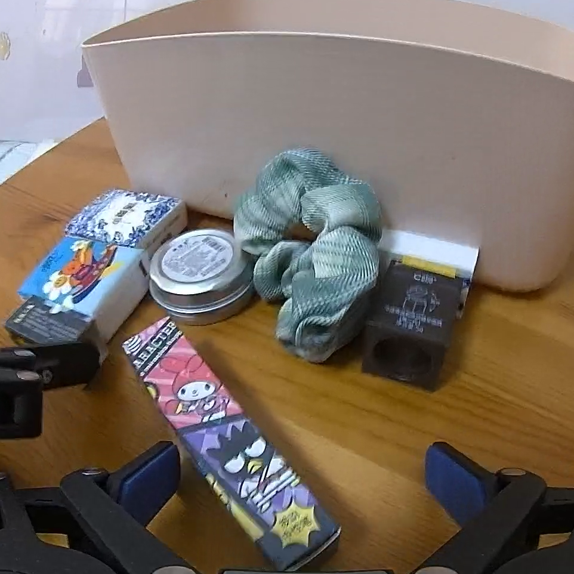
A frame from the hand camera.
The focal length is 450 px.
To head to the beige bin near (359, 135), should the dark brown block near (409, 323) move down or up in the image?
Up

in this photo, which way does the beige bin near (359, 135) have to slide to end up at the blue cartoon tissue pack: right or left?
Left

From where the camera sits, is the blue-white packet farther or closer than the long pink cartoon box near (233, 439)?
Farther

In the photo, does the blue-white packet lie right or left of the long pink cartoon box near (233, 439)?
Left

Which side is the blue-white packet on compared to the small black box near (39, 323) in the image, right or left?
Right

Compared with 0.4 in, is the long pink cartoon box near (233, 439) wider? (yes/no)
Yes

State which way the dark brown block near (409, 323) must move sideways for it to be horizontally centred in the photo.
Left

